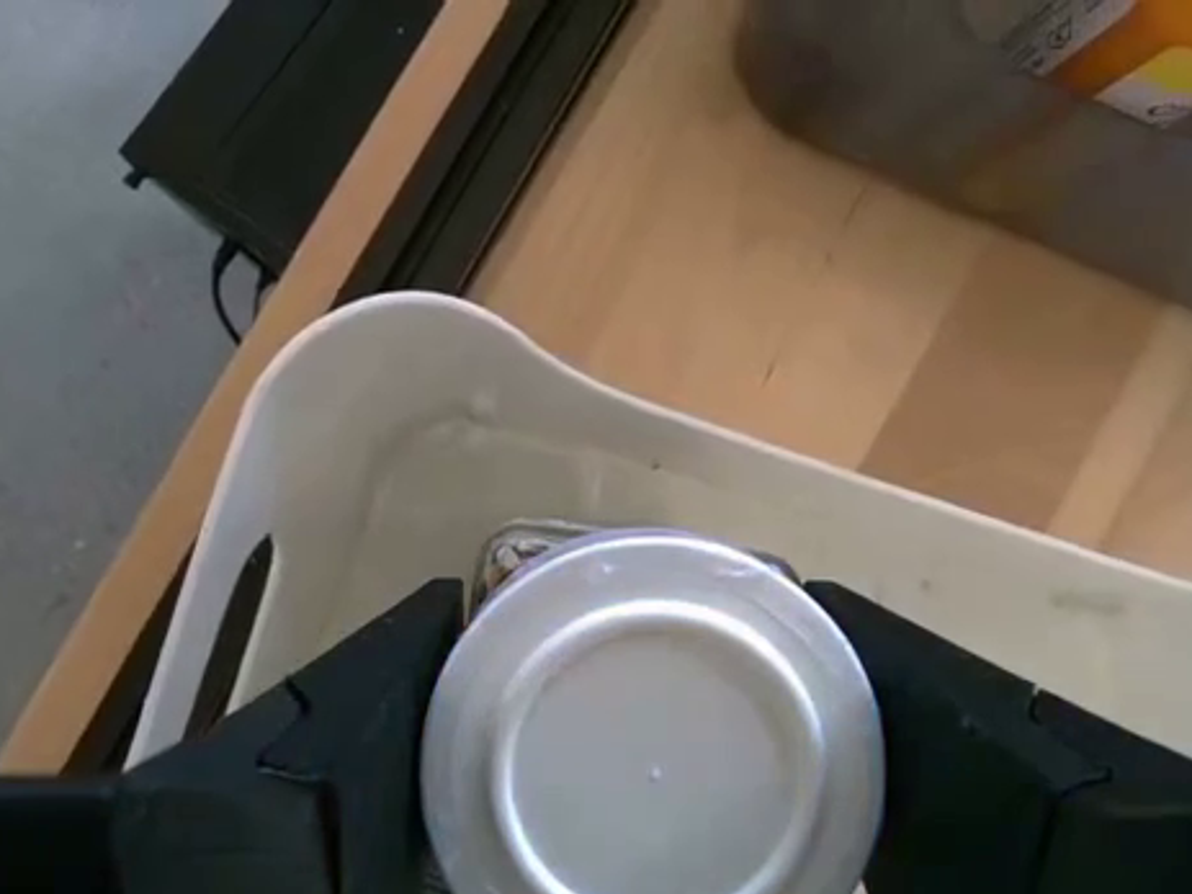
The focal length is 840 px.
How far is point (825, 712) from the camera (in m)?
0.077
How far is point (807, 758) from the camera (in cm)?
7.5
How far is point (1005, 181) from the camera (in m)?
0.175
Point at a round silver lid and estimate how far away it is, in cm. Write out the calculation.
Position in the image: (655, 774)
Edges: (426, 729), (879, 729)
Span in the image = 879 - 426 = 453 px
Actual span ≈ 4.3 cm
Depth = focal length * actual span / span in the image = 840 * 4.3 / 453 = 8.0 cm
